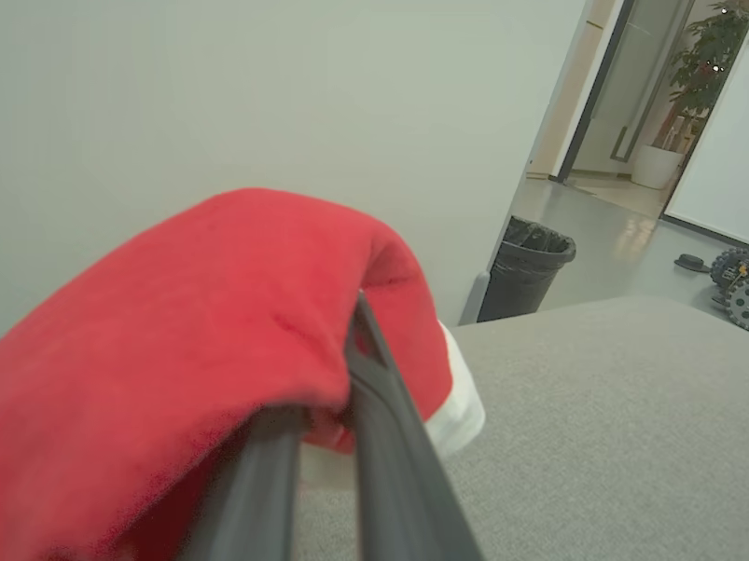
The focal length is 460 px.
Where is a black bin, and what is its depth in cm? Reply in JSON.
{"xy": [525, 266], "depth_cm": 104.3}
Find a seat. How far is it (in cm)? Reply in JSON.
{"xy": [645, 446], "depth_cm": 35.2}
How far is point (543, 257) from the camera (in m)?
1.03
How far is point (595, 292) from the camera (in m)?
1.78
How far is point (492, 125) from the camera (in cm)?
86.2
